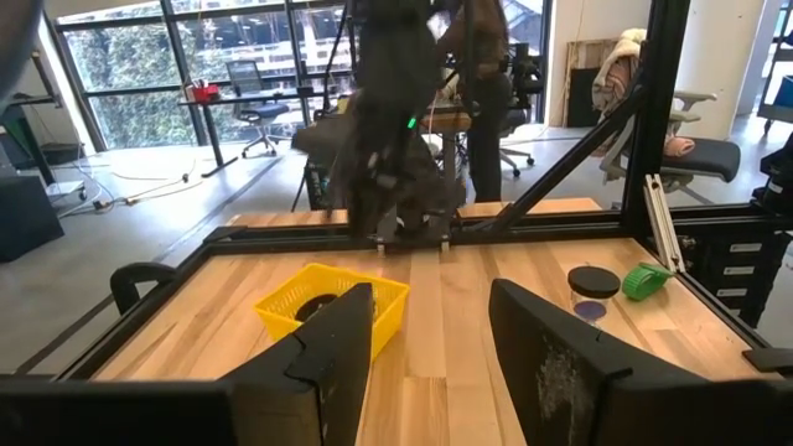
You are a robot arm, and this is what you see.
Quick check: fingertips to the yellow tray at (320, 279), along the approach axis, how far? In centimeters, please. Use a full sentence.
The approach depth from the fingertips to the yellow tray at (320, 279) is about 38.2cm.

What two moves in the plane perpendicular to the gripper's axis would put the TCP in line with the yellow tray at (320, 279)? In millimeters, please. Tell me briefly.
Move 117mm left and 193mm down.

